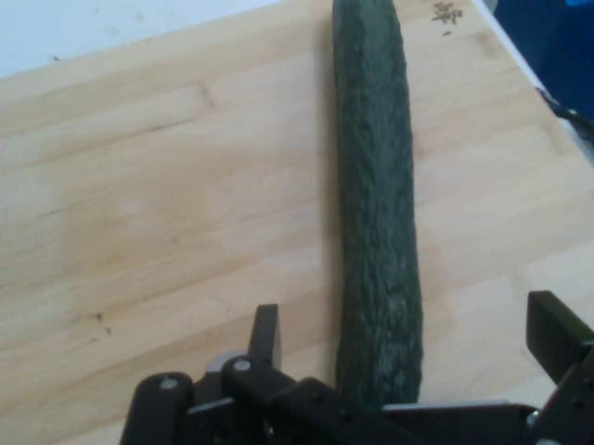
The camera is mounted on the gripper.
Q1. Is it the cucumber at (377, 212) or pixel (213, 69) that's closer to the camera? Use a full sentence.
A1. Between pixel (213, 69) and the cucumber at (377, 212), the nearer to the camera turns out to be the cucumber at (377, 212).

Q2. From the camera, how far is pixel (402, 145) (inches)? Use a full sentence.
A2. Looking through the camera, pixel (402, 145) is about 10.9 in away.

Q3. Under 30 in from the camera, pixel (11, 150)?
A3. Yes

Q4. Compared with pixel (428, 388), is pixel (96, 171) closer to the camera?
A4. No

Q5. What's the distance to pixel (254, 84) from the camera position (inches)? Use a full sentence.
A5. The z-distance from the camera to pixel (254, 84) is 13.0 in.

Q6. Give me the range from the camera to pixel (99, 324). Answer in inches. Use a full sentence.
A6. The z-distance from the camera to pixel (99, 324) is 10.4 in.

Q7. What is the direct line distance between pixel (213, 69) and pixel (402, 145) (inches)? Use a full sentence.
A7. Pixel (213, 69) and pixel (402, 145) are 5.1 in apart.

